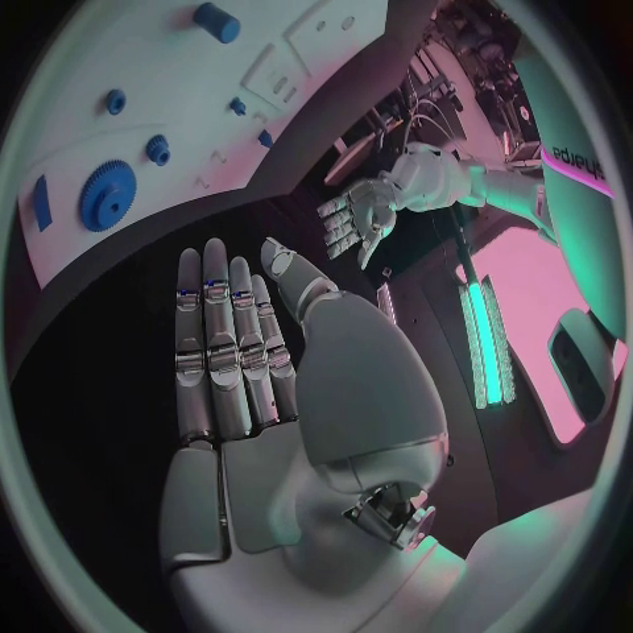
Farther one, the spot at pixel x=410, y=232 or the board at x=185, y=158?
The spot at pixel x=410, y=232, it's more distant.
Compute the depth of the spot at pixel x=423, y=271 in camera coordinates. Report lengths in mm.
It's 2271 millimeters away.
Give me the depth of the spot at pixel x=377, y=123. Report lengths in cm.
I'd estimate 98.0 centimeters.
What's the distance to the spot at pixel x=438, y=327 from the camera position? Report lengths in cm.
The depth is 157.7 centimeters.
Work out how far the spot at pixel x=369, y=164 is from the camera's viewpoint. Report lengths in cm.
It's roughly 200.2 centimeters from the lens.
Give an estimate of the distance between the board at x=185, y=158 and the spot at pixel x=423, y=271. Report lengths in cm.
Approximately 280.3 centimeters.
